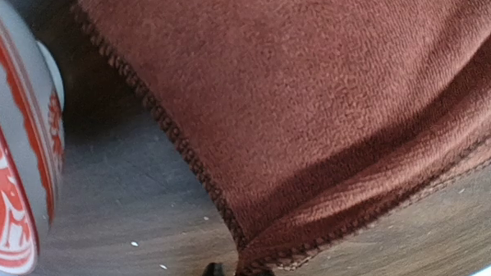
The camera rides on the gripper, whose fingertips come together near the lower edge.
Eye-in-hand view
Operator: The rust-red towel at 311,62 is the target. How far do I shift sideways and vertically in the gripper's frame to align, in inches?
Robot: 0.9in to the right, 2.9in up
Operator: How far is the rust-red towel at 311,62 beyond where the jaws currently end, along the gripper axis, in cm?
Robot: ~2.0cm
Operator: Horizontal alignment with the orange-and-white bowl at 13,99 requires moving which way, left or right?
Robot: Left
